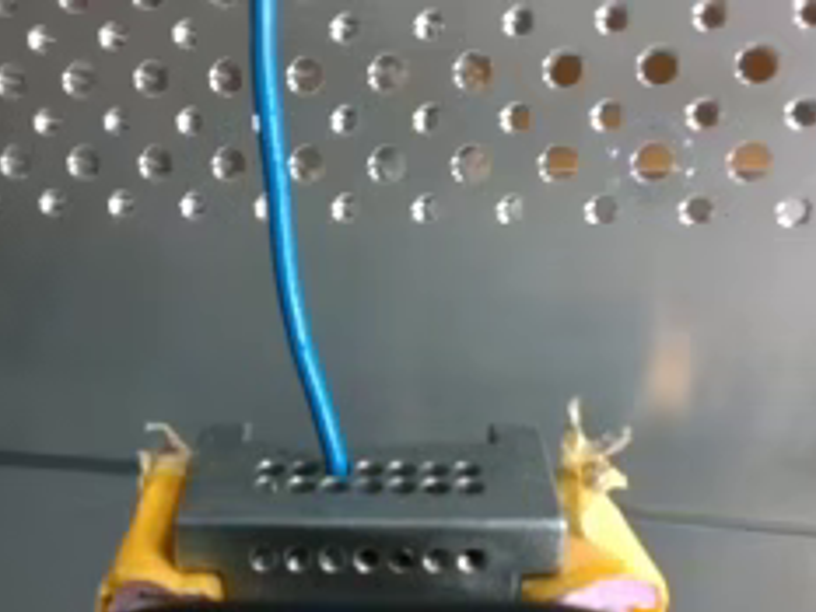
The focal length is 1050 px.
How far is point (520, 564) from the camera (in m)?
0.113
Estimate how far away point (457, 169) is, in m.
0.243
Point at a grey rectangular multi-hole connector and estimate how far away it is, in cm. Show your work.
Pixel: (436, 526)
Edges: (180, 514), (558, 514)
Size in pixels = 558 - 180 = 378 px
Physical size: about 4.1 cm
Depth = focal length * physical size / size in pixels = 1050 * 4.1 / 378 = 11.4 cm
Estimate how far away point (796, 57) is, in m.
0.218
